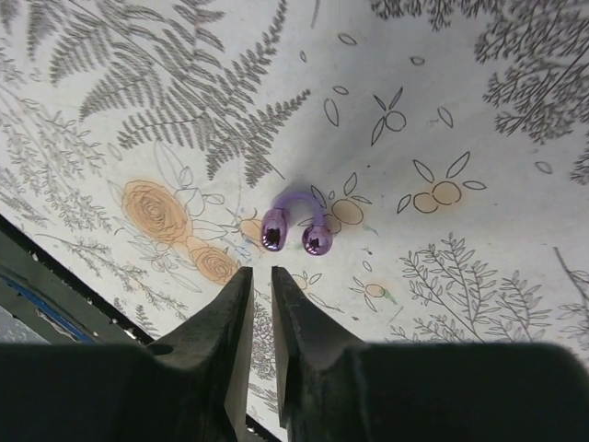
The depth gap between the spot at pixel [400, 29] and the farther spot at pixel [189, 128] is 4.3 cm.
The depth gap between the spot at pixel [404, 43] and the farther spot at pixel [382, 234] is 4.3 cm.
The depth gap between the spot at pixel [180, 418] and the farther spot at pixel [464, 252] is 10.3 cm.
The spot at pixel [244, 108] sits 14.6 cm from the camera.
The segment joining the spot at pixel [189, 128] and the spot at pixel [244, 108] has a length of 2.8 cm.
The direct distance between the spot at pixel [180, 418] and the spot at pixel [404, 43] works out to 11.1 cm.
